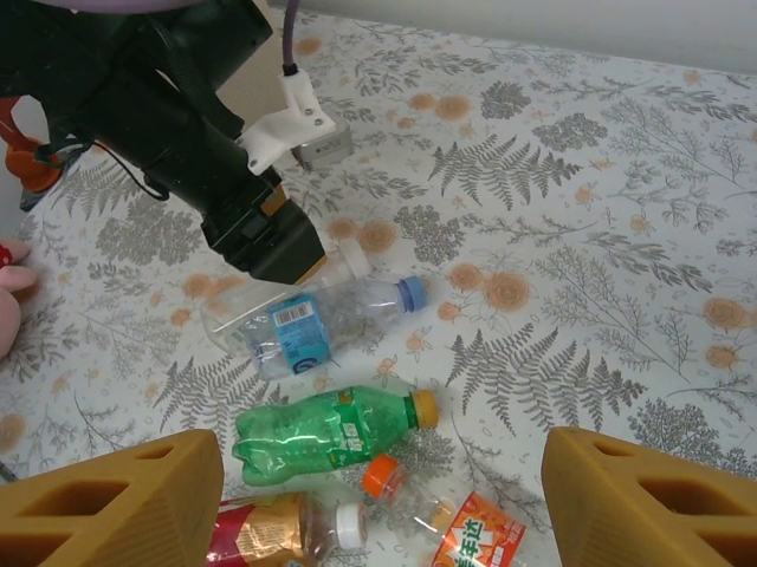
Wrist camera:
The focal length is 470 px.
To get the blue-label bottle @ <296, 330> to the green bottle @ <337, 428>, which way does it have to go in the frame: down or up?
down
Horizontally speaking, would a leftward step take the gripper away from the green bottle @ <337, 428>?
no
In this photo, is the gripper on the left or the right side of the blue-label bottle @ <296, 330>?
right
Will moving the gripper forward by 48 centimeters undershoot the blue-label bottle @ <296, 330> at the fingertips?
no
